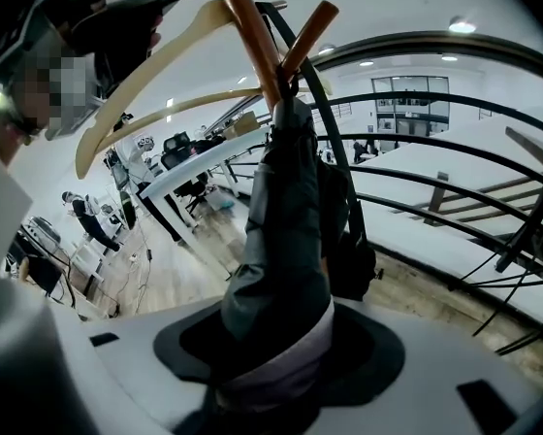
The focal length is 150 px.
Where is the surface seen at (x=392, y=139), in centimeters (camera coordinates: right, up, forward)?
(52.1, 34.4, 48.6)

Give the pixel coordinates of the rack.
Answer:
(252, 32)

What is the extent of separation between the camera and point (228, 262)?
1.097 meters

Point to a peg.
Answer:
(307,30)

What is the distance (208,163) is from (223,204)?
1.299 metres

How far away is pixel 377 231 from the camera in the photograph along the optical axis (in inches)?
31.47

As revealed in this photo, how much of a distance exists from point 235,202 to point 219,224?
1.490ft

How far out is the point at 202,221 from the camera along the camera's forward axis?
1.791m

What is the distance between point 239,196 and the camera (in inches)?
80.81

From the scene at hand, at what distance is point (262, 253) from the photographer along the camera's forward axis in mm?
72

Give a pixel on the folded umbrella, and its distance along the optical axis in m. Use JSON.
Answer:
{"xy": [283, 226], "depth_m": 0.075}

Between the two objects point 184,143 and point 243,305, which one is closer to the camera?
point 243,305

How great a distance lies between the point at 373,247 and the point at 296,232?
3.037 feet

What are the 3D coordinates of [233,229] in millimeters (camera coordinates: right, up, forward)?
(-385, -121, 1446)

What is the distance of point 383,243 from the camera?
2.387ft

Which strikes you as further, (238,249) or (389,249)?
(238,249)

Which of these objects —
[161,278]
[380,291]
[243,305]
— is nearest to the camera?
[243,305]

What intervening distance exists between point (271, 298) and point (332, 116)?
21.0 centimetres

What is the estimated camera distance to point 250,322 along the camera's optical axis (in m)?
0.060

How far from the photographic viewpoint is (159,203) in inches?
22.42
